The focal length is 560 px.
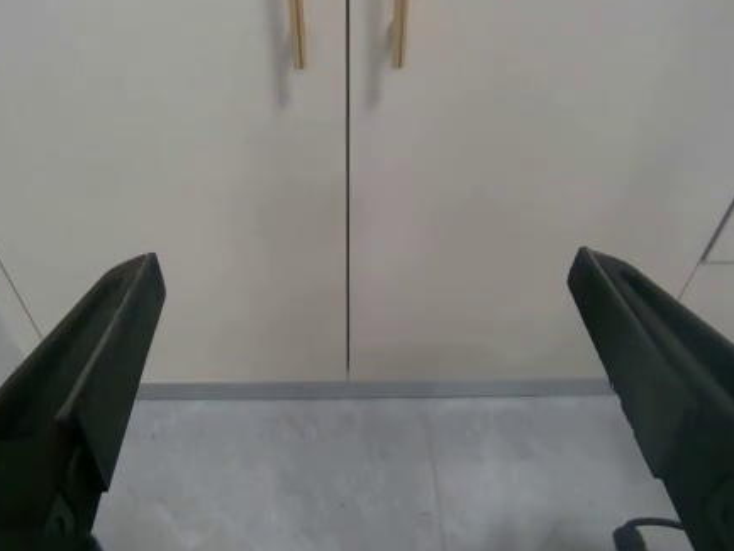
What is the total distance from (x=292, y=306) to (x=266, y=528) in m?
0.304

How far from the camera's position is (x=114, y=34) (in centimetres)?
43.8

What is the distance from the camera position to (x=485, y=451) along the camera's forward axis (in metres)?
0.800

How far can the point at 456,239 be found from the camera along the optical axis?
603 millimetres

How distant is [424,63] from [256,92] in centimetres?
14.6

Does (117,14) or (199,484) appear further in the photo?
(199,484)

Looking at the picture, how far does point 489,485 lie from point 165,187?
1.884ft

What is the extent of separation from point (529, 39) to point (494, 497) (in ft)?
1.878

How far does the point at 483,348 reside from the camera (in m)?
0.725

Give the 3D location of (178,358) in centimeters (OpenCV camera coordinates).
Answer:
(-25.1, 11.0, 70.9)

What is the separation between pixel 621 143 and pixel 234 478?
0.627 m

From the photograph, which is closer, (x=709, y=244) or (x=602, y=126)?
(x=602, y=126)

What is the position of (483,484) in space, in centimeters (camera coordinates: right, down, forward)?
(15.9, 28.9, 76.4)

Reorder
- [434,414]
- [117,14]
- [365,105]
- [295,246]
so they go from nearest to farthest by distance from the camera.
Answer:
[117,14] → [365,105] → [295,246] → [434,414]

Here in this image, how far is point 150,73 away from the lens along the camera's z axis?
462 millimetres

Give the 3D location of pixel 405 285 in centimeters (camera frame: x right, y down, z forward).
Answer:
(4.2, 1.2, 64.5)

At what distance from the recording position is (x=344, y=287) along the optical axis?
64.2 cm

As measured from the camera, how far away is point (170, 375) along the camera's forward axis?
72.8 cm

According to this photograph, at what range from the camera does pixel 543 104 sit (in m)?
0.507

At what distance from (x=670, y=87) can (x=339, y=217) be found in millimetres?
321

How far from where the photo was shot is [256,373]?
737mm

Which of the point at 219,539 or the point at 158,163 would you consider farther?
the point at 219,539

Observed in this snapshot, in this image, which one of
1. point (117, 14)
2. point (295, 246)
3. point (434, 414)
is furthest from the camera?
point (434, 414)
